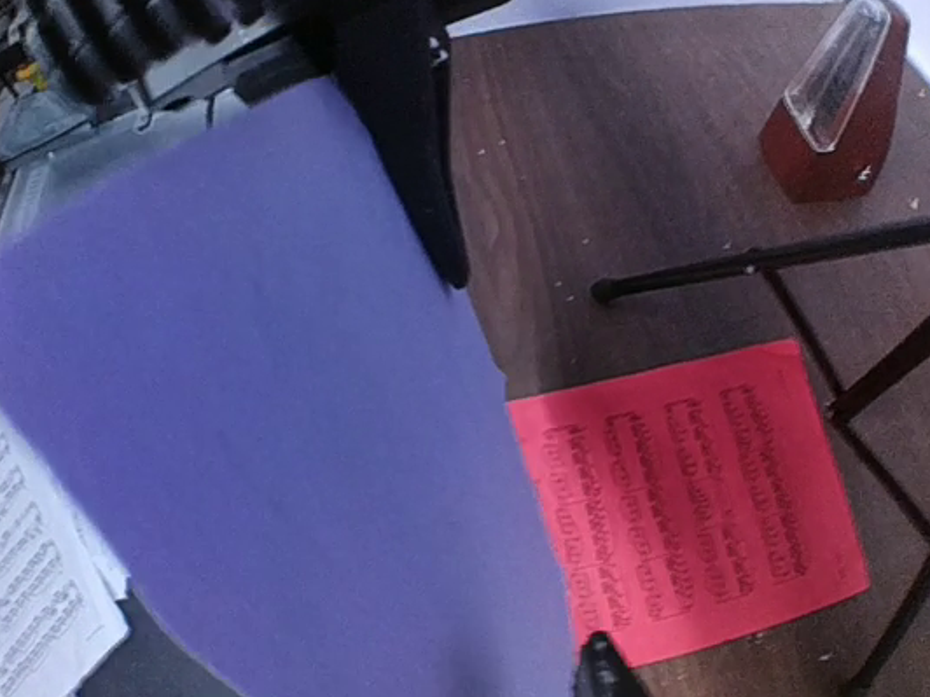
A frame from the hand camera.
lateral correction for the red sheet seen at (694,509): right
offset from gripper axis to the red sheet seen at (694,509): right by 138 mm; down by 181 mm
